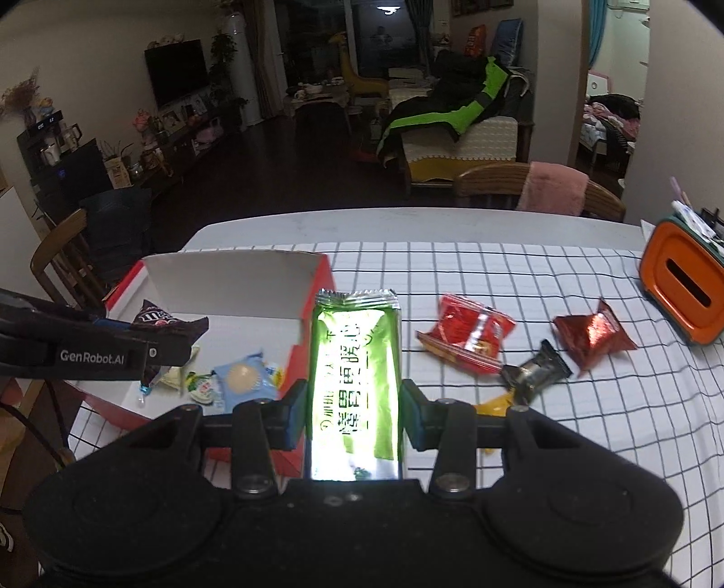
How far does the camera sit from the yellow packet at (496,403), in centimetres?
30.5 cm
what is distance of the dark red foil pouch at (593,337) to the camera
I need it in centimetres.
31.8 cm
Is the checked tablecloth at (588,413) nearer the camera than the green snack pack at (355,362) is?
no
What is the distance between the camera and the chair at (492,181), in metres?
0.691 m
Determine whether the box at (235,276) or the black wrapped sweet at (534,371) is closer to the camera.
the black wrapped sweet
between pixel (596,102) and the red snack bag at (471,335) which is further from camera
pixel (596,102)
